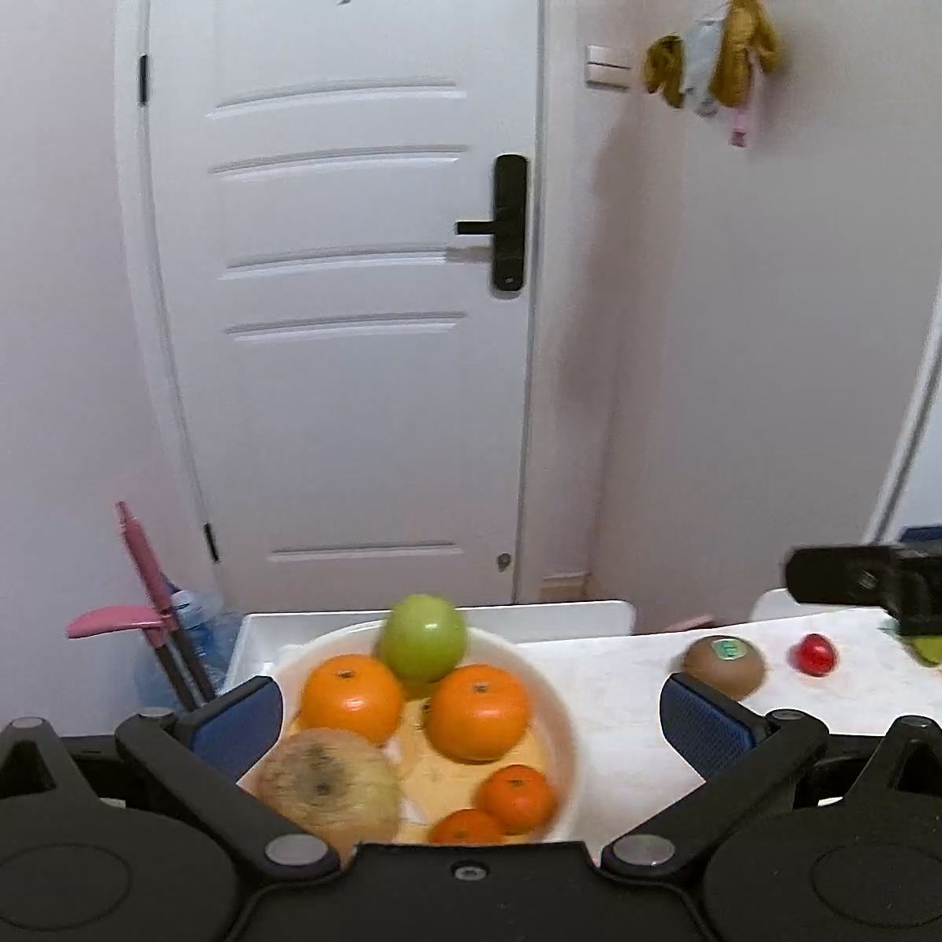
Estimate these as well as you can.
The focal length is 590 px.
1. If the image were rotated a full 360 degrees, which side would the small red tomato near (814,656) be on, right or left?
Right.
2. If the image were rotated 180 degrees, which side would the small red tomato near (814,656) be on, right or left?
Left.
